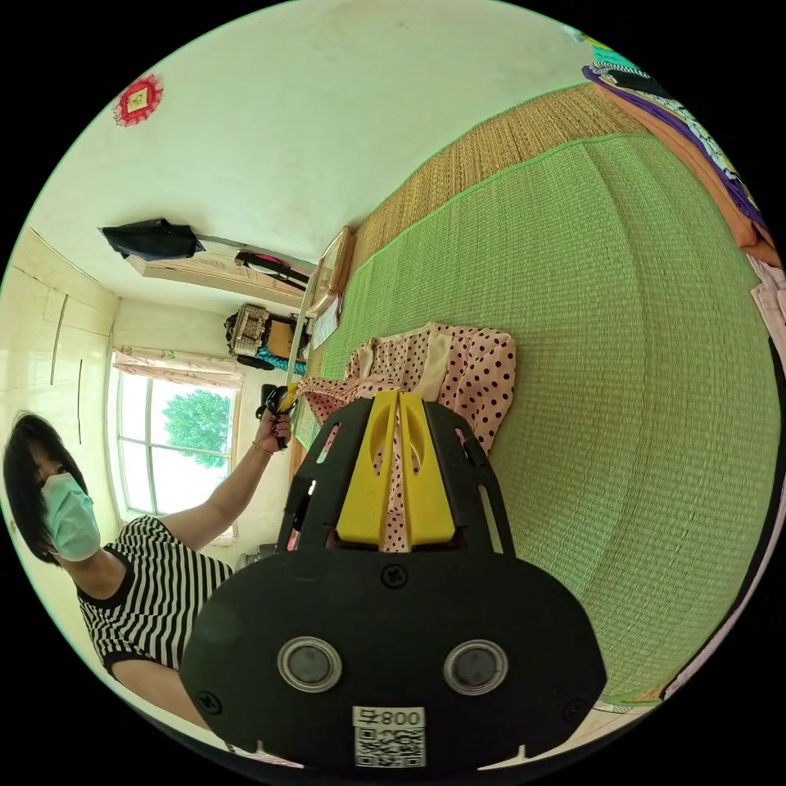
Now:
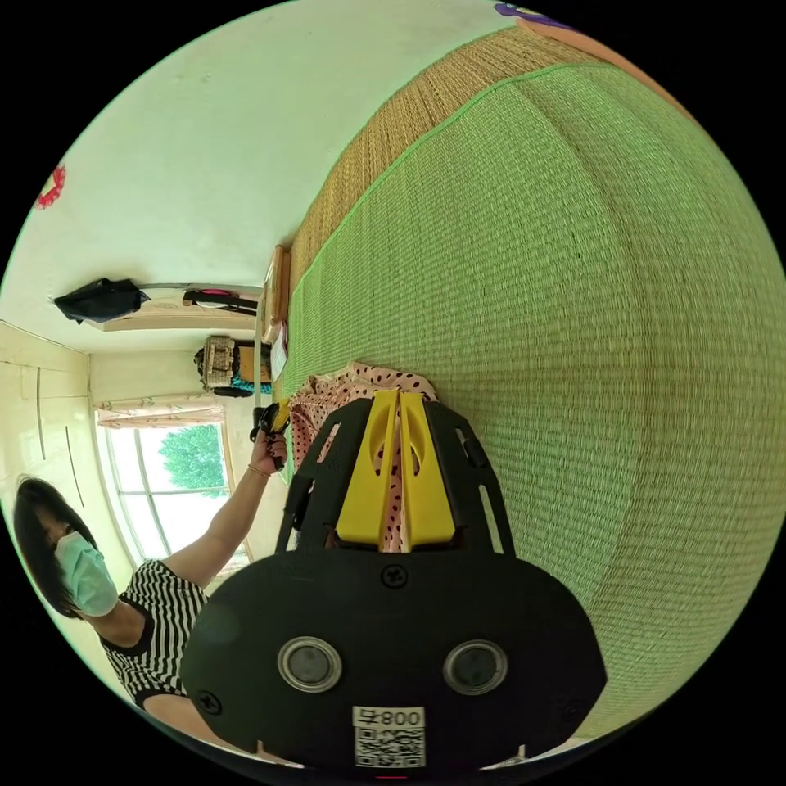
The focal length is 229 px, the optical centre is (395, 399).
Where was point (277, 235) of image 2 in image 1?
[348, 216]
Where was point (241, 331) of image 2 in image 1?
[279, 305]
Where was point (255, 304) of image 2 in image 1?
[305, 279]
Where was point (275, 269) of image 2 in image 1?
[340, 247]
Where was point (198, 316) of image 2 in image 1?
[241, 281]
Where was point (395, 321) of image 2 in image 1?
[479, 290]
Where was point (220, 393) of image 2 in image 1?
[243, 361]
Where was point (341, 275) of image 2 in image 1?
[424, 256]
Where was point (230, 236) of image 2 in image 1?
[304, 207]
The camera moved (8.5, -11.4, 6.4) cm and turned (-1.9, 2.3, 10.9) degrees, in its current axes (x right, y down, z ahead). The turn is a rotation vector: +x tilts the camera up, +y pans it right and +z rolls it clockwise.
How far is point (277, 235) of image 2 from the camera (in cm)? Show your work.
Match in image 1: (348, 216)
Lens distortion: too large to triangulate
Estimated depth ≈ 72.2 cm
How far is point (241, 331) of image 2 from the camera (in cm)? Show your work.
Match in image 1: (279, 305)
Lens distortion: too large to triangulate
Estimated depth ≈ 198.3 cm
